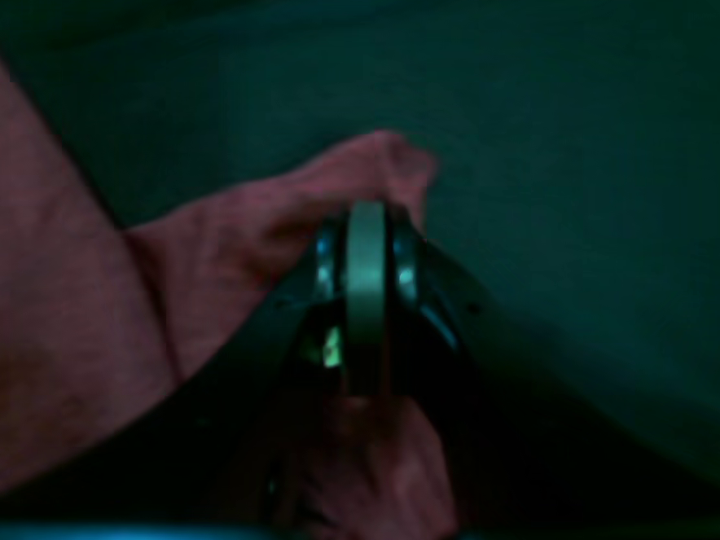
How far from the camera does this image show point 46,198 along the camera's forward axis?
135 mm

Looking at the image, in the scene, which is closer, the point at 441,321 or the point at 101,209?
the point at 441,321

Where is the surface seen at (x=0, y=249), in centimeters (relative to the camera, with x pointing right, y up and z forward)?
(-10.4, 0.6, 13.2)

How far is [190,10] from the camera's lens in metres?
0.140

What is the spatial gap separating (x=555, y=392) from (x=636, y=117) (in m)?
0.127

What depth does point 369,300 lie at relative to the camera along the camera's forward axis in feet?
0.297

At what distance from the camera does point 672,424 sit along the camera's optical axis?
14.2 cm

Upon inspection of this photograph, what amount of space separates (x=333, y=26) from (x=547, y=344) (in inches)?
4.80

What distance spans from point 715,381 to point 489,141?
0.360 feet

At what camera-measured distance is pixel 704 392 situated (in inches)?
5.64

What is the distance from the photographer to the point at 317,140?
0.140m

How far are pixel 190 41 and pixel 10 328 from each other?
0.100 metres

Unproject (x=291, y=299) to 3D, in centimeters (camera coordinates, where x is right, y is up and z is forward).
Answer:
(-1.2, -0.5, 8.2)

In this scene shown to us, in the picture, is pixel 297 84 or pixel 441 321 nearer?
pixel 441 321

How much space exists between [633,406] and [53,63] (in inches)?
8.27

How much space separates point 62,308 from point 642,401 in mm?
182

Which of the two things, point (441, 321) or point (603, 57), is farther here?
point (603, 57)

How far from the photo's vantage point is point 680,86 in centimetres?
14.7

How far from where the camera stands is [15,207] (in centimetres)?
13.4

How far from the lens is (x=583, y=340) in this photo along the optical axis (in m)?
0.141

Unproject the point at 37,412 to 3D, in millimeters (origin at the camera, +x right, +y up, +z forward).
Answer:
(-94, -42, 133)
